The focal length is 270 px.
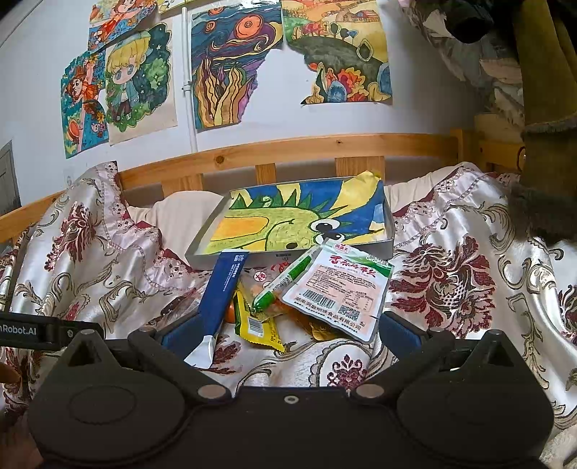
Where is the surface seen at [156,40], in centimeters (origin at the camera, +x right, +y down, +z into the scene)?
(-39.9, -61.1, 53.6)

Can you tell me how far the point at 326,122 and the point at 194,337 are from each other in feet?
2.10

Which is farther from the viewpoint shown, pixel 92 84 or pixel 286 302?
pixel 92 84

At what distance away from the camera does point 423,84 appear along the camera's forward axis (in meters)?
0.56

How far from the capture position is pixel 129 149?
66.9 cm

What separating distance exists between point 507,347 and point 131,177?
0.81 m

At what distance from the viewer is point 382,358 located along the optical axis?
211 mm

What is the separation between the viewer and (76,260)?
352 mm

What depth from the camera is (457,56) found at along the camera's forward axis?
0.38 meters

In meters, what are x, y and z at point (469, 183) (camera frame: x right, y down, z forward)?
(0.317, -0.117, 0.397)

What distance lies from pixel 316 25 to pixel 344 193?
0.46m

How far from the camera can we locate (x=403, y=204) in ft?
1.56

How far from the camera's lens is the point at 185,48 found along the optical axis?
1.809 feet

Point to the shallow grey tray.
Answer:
[388, 231]

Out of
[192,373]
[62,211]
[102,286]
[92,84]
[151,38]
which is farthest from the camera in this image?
[92,84]

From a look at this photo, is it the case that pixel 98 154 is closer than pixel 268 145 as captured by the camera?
No

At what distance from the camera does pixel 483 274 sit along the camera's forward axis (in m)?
0.25

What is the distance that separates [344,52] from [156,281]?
68.0cm
